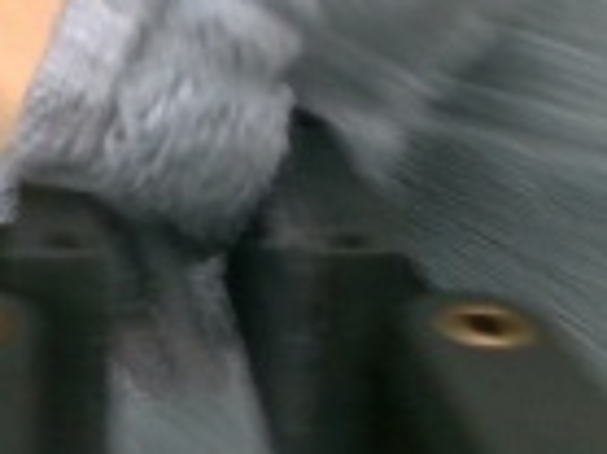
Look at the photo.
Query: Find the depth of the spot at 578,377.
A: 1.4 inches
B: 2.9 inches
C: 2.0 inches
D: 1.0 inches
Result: B
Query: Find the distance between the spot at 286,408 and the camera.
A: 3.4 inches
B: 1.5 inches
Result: A
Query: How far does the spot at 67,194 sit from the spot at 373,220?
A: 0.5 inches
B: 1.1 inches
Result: B
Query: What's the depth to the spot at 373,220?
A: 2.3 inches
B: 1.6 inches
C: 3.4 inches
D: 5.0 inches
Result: C
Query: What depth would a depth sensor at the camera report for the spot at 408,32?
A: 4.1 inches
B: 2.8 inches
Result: A
